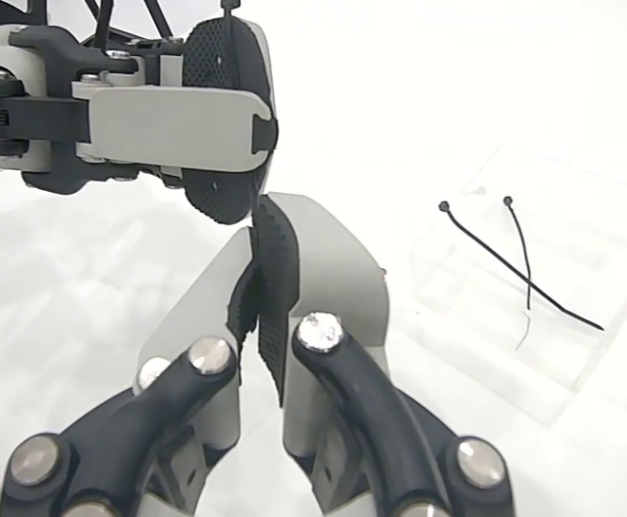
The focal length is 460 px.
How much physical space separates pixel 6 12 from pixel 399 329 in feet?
0.81

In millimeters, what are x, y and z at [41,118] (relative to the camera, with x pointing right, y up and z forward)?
(-78, 39, 122)

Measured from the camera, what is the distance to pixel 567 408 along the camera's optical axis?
0.739 feet

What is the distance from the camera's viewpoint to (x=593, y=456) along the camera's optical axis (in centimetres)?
21.3

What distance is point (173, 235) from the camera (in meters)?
0.34

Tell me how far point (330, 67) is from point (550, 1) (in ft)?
0.67

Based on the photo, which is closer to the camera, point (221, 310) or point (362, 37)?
point (221, 310)

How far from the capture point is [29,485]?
0.06 meters

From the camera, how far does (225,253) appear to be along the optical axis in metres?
0.10

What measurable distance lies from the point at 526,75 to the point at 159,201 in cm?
30.6

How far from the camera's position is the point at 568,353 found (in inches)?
9.39

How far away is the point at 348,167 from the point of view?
33.9 centimetres

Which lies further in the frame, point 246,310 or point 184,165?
point 184,165

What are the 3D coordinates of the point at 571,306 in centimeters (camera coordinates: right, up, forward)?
(13.2, -2.6, 25.1)

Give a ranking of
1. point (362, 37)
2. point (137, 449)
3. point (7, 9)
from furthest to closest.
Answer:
point (362, 37), point (7, 9), point (137, 449)

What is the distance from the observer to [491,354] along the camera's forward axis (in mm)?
245

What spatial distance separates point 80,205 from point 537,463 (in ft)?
1.19

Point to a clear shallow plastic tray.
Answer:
[614,237]
